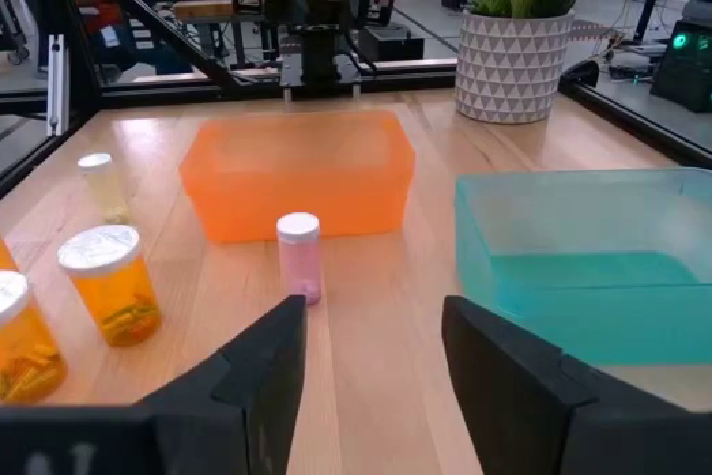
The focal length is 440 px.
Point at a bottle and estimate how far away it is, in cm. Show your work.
Location: (298, 226)
Edge pixels: (279, 259), (318, 258)
Span in pixels = √((318 − 279)² + (259 − 258)²) = 39 px
Actual span ≈ 2.6 cm
Distance = focal length × actual span / span in pixels = 440 × 2.6 / 39 = 29.3 cm
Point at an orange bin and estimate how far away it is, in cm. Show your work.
Location: (356, 174)
Edge pixels: (183, 181), (413, 168)
Span in pixels = √((413 − 183)² + (181 − 168)²) = 230 px
Actual span ≈ 17.4 cm
Distance = focal length × actual span / span in pixels = 440 × 17.4 / 230 = 33.3 cm
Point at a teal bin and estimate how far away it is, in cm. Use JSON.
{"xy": [618, 259], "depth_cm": 33.9}
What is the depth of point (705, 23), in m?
2.713
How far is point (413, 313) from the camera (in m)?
0.299
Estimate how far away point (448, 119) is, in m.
0.598
